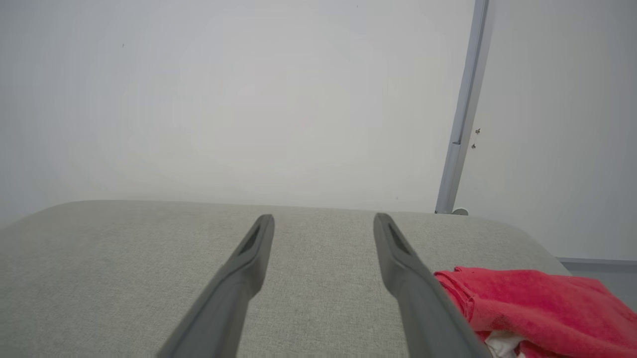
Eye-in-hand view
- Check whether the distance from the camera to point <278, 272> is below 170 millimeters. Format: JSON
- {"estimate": false}
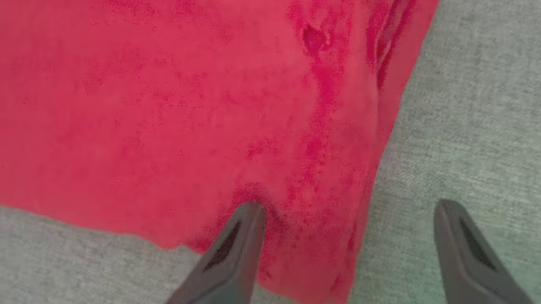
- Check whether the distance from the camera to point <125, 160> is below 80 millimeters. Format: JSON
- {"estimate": false}
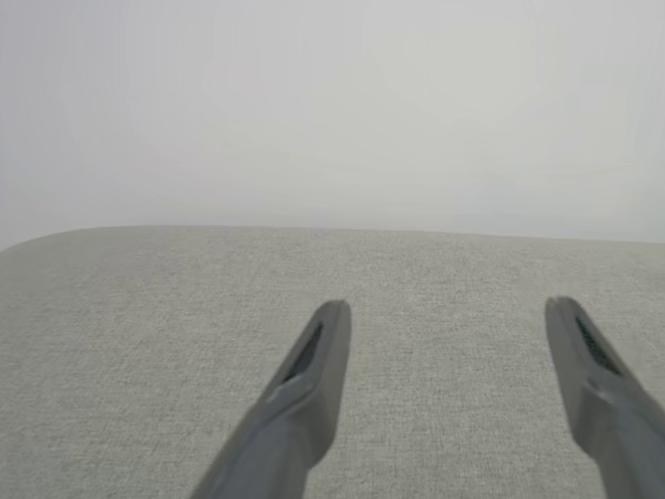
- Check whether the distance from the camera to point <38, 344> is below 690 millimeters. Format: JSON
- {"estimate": true}
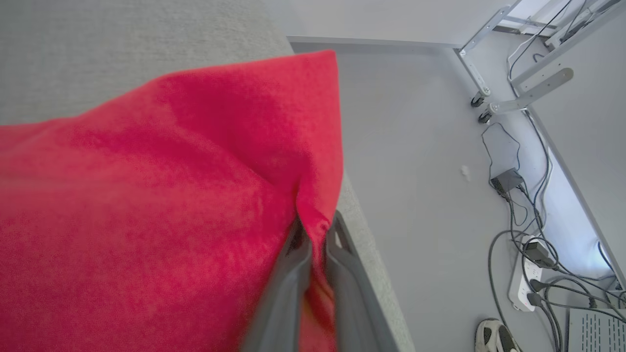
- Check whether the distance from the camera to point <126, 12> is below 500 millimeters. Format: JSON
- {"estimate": true}
